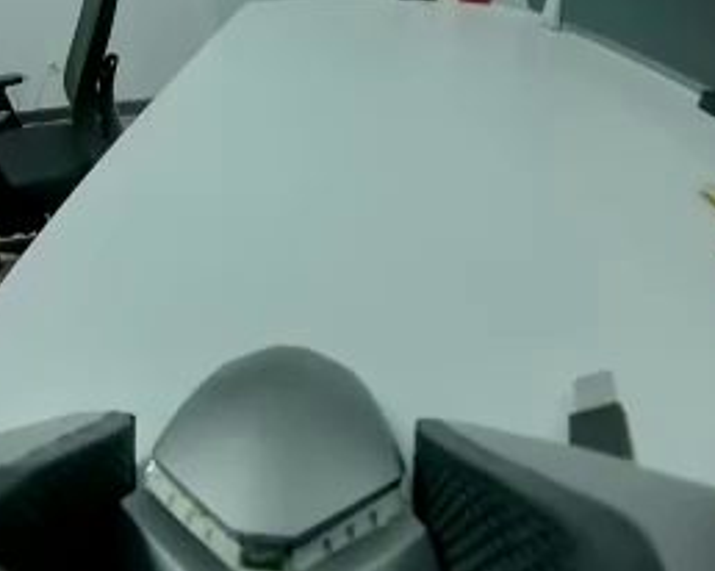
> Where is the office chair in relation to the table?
The chair is next to the table, on its left side.
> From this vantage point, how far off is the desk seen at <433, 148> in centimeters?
26
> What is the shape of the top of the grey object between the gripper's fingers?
Rounded, like a dome
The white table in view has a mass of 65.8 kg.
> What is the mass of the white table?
65.8 kg
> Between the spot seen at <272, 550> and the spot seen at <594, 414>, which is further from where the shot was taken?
spot seen at <594, 414>
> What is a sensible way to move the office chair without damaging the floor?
Roll it slowly
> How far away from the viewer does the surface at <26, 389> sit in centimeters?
12
